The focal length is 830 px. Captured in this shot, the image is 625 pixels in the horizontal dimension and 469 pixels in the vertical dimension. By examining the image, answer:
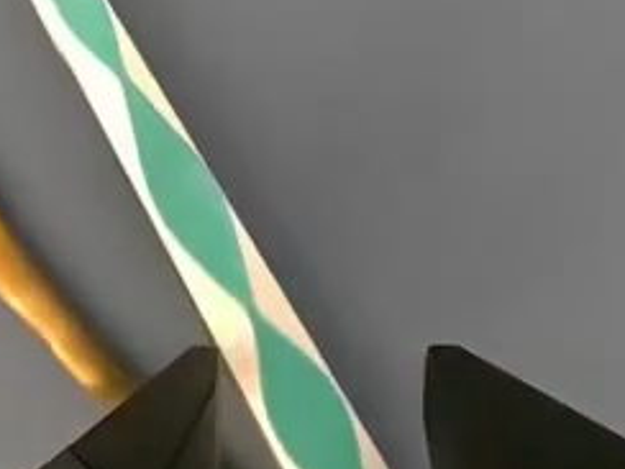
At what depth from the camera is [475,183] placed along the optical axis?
0.408 ft

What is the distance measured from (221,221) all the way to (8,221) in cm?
3.6

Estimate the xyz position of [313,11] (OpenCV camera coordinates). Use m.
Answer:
(0.000, -0.032, 0.118)

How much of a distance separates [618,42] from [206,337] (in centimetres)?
7.4

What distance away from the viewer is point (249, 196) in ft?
0.411

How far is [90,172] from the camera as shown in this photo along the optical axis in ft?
0.410

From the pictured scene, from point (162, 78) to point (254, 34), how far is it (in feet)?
0.048

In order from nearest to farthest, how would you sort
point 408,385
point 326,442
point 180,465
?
1. point 180,465
2. point 326,442
3. point 408,385

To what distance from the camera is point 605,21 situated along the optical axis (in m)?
0.118

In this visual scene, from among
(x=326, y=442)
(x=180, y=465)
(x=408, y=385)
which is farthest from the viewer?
(x=408, y=385)

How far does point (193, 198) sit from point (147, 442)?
4.6 centimetres

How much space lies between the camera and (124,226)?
0.127 metres

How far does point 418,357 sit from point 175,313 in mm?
39

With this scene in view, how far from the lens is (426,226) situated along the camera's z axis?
12.6cm

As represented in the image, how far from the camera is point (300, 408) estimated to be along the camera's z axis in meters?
0.113

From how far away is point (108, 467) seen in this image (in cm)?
7.0

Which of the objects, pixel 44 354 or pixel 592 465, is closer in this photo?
pixel 592 465

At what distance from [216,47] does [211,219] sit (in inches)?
1.01

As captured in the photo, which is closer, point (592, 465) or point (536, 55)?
point (592, 465)

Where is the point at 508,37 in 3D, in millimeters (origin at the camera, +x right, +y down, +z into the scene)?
(27, -28, 118)

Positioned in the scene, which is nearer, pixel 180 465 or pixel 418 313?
pixel 180 465

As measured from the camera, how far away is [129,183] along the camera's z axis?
0.405 ft

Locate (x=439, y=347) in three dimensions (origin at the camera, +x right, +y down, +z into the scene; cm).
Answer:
(1.6, 1.4, 10.7)
